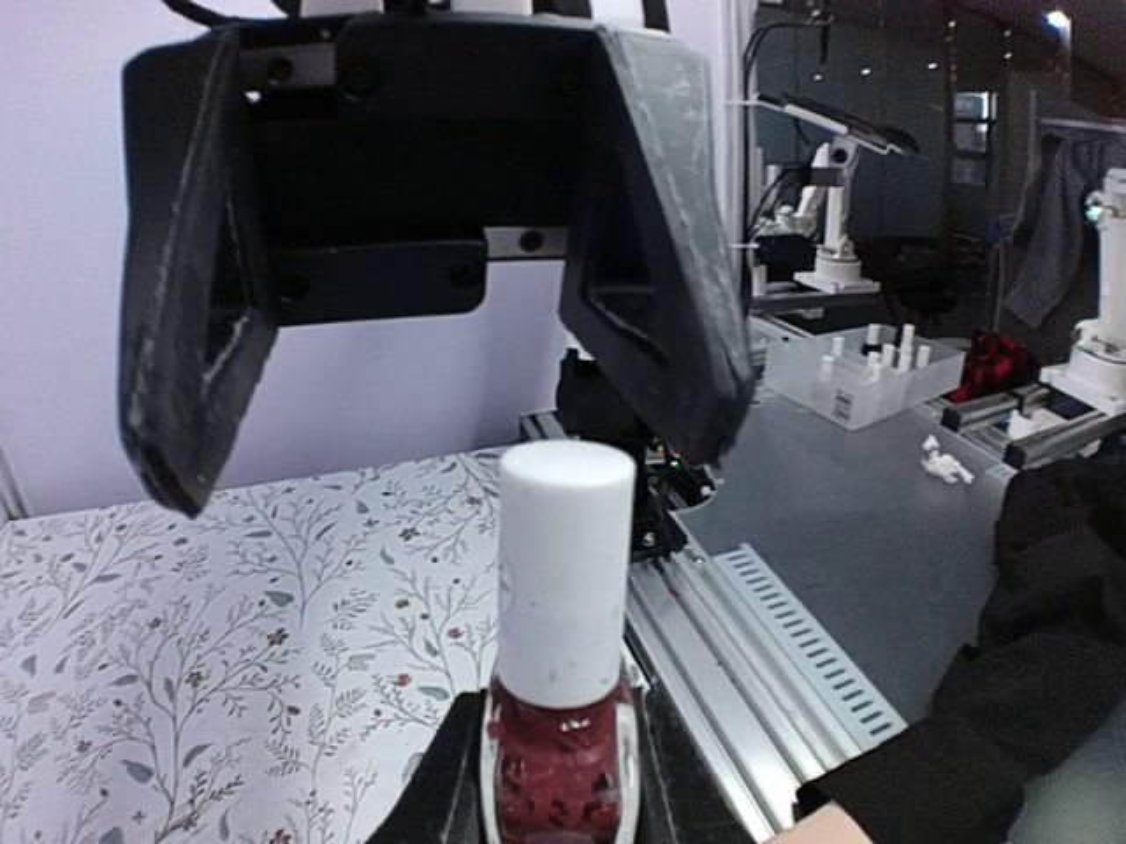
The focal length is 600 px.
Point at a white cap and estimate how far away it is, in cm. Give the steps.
Location: (565, 487)
Edges: (500, 573), (625, 575)
Span in pixels = √((625 − 500)² + (575 − 573)²) = 125 px
True span ≈ 1.4 cm
Depth = focal length × true span ÷ span in pixels = 600 × 1.4 ÷ 125 = 6.7 cm
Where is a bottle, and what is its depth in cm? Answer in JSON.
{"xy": [560, 772], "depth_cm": 6.6}
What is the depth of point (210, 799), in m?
0.272
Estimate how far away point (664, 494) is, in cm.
55.6
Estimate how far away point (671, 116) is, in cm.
9.1
